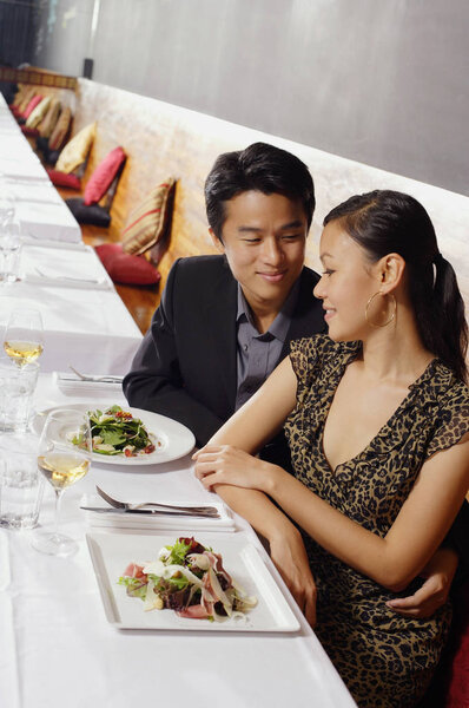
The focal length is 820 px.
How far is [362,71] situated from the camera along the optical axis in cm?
312

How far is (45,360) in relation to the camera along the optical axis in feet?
7.82

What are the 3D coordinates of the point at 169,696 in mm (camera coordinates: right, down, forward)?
(-80, 416, 1003)

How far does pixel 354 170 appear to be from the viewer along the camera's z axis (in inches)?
118

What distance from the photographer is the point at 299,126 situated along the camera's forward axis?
3686 millimetres

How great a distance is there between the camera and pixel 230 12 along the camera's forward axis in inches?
190

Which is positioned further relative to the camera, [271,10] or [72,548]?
[271,10]

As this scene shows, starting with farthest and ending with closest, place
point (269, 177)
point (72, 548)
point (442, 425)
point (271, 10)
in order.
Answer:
1. point (271, 10)
2. point (269, 177)
3. point (442, 425)
4. point (72, 548)

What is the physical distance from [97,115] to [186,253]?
4.32m

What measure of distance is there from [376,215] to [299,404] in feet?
1.47

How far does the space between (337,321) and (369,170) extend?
1324 millimetres

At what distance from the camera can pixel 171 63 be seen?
6145 millimetres

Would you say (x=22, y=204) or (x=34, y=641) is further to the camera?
(x=22, y=204)

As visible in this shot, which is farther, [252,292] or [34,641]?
[252,292]

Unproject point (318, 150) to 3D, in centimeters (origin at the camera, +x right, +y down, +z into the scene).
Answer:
(34, -83, 336)

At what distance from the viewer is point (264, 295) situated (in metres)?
2.15

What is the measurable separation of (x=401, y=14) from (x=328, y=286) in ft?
5.13

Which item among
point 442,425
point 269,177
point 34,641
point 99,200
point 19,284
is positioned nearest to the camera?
point 34,641

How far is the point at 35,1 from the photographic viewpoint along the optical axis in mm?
11727

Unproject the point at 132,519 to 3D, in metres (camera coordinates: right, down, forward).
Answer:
(-0.17, 0.28, 1.39)

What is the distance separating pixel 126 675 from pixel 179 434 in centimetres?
82

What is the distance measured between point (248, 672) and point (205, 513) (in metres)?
0.43

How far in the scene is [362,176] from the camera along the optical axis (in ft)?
9.63
